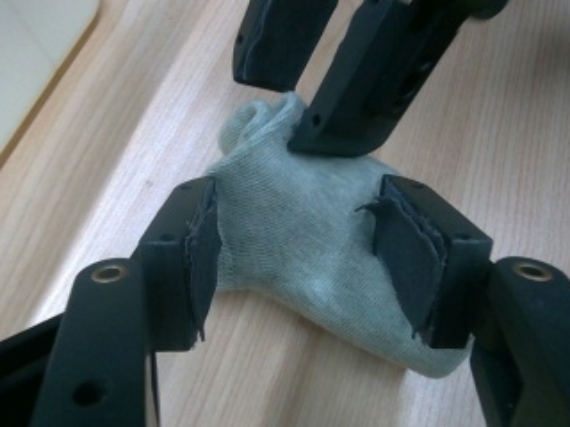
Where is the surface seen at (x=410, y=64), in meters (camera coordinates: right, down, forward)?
(0.029, -0.034, 0.089)

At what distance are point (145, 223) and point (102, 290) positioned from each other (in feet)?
0.240

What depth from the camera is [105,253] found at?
13.2 cm

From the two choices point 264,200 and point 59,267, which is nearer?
point 264,200

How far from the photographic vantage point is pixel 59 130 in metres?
0.151

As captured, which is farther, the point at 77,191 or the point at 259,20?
the point at 77,191

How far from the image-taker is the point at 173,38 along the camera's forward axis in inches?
6.63

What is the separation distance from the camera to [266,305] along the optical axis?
0.125m

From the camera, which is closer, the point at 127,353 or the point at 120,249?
the point at 127,353

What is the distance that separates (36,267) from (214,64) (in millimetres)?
104

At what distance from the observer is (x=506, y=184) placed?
139 mm

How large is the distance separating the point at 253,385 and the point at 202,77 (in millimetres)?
120

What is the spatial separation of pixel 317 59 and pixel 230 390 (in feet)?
0.427

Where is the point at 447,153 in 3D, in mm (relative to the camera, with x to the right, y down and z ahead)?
(60, -22, 144)

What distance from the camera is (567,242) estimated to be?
131 millimetres

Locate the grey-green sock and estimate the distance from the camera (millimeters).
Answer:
(312, 258), 100 millimeters

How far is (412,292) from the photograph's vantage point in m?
0.086

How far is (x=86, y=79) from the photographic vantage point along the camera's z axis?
0.528 ft
